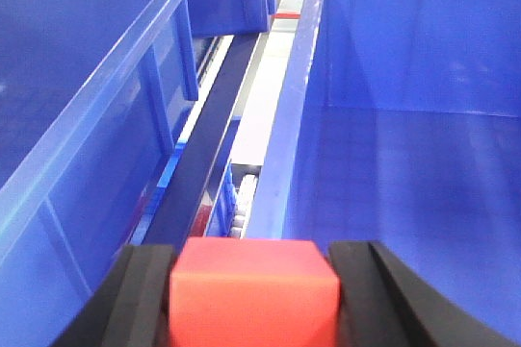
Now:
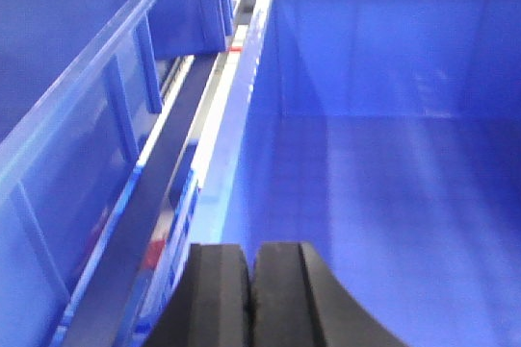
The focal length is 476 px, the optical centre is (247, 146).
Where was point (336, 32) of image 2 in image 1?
[394, 18]
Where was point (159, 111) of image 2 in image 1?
[195, 98]
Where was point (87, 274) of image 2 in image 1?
hidden
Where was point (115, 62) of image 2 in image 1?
[151, 50]
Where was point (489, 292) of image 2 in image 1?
out of view
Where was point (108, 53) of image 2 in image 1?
[145, 43]
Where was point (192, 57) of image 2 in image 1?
[231, 36]
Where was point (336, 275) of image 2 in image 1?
hidden
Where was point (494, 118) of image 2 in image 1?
out of view
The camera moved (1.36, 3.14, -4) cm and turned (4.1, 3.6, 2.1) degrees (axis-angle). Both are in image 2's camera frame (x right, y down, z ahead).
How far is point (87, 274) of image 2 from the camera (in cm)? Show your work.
In image 1: hidden, so can't triangulate
Estimated depth ≈ 43.1 cm
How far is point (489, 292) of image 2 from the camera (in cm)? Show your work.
In image 1: out of view, so can't triangulate
Estimated depth ≈ 40.0 cm
